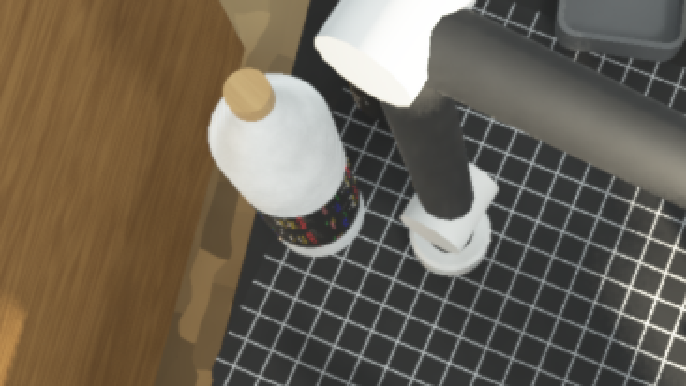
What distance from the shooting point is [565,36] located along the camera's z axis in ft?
2.920

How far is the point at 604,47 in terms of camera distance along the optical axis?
890 millimetres

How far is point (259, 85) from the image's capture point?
0.598 metres

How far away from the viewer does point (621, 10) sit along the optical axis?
91.1 cm

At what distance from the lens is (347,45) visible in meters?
0.440

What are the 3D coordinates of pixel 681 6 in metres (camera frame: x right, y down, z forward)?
(0.331, -0.184, 0.887)

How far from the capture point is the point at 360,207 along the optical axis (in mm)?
859

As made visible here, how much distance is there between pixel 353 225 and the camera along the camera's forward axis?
0.852 meters

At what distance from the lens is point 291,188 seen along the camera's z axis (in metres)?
0.663

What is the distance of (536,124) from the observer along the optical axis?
45.3 centimetres
